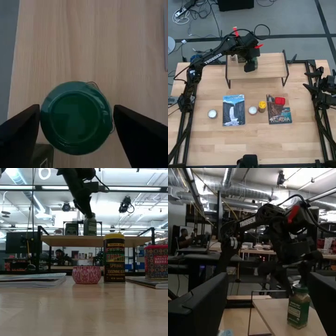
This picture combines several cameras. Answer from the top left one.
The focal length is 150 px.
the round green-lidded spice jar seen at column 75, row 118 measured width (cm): 4.7
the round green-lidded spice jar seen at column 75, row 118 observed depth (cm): 9.7
